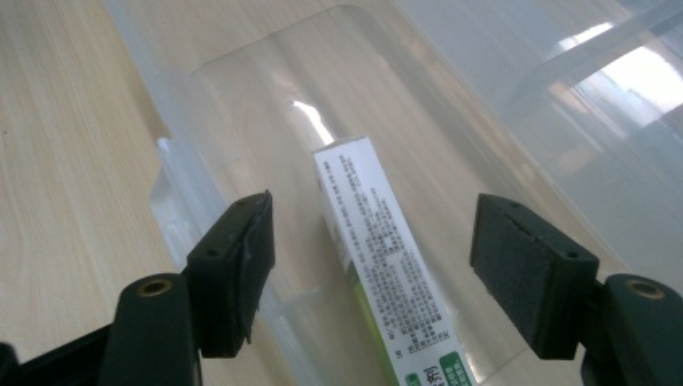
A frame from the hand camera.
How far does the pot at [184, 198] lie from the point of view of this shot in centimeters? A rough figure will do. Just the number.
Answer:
Not found.
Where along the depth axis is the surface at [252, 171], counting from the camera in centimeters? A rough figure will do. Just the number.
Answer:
26
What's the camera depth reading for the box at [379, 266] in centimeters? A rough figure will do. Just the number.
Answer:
14
